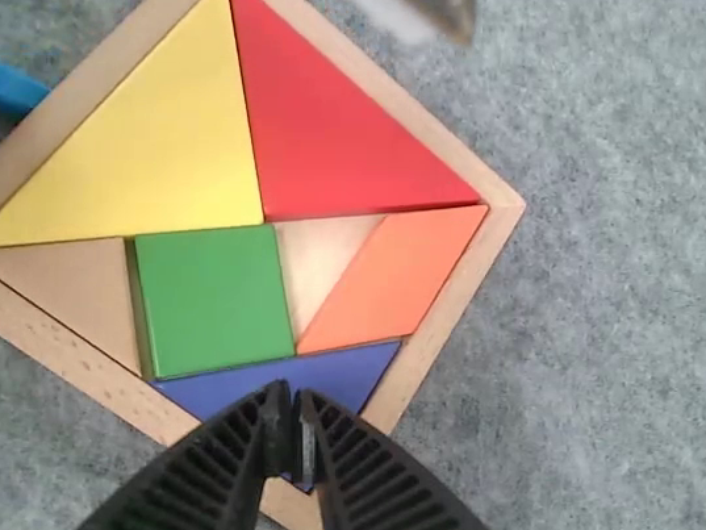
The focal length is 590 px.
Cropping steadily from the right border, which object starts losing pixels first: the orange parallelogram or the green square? The orange parallelogram.
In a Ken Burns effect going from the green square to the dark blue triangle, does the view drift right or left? Right.
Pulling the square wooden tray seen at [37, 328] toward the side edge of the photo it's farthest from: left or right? Right.
